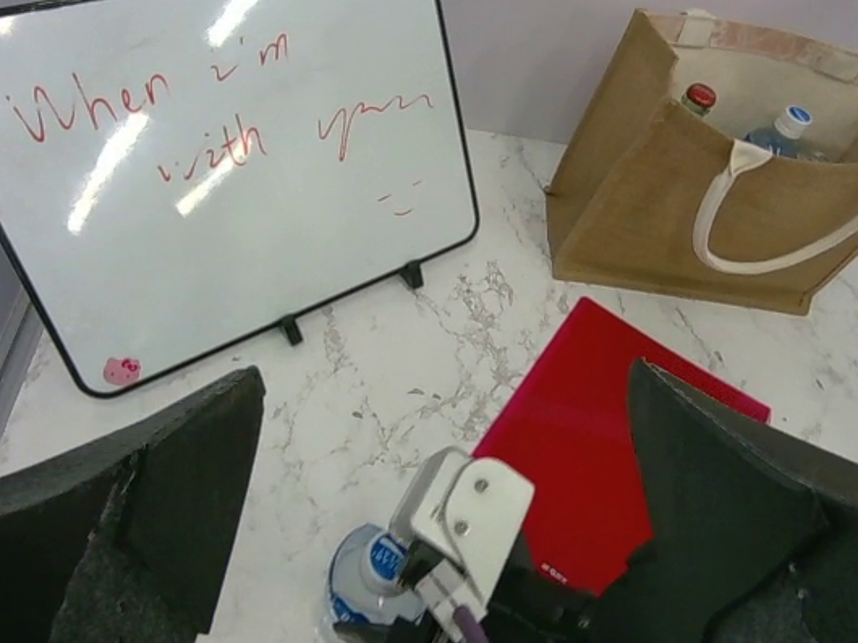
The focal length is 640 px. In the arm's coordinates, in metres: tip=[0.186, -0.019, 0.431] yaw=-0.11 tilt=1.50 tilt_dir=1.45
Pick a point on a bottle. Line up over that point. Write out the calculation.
Bottle: at (363, 579)
Where the gripper would land: (327, 639)
Offset right in the image ~ 0.006 m
Offset up in the image ~ 0.003 m
Image right, in the arm's axes = (cos(yaw), sin(yaw)) = (cos(-0.11), sin(-0.11)) = (0.994, -0.110)
Image up, in the arm's axes = (-sin(yaw), cos(yaw)) = (0.110, 0.994)
Move = offset right * image right + offset up * image up = 0.006 * (0.994, -0.110) + 0.003 * (0.110, 0.994) = (0.006, 0.002) m
Goal = tip + move = (0.186, -0.019) + (0.006, 0.002) = (0.192, -0.017) m
Length of the move = sqrt(0.006**2 + 0.002**2) = 0.006 m
Lined up already (within 0.02 m)? 0.006 < 0.02, so yes
